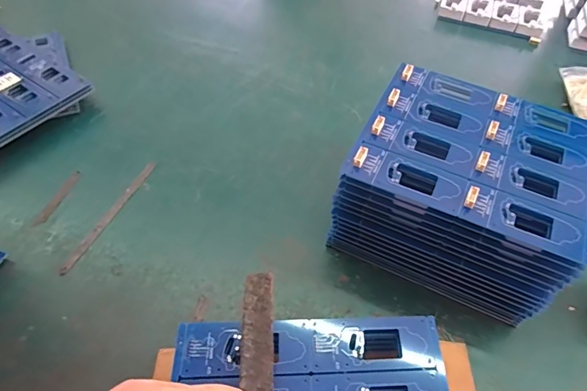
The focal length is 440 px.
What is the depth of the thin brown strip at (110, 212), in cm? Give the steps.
Edge pixels: (154, 162), (60, 275)
True span ~ 14.8 cm
Span in the image = sqrt((154 - 60)**2 + (275 - 162)**2) = 147 px
Distance = focal length * true span / span in the image = 440 * 14.8 / 147 = 44.3 cm
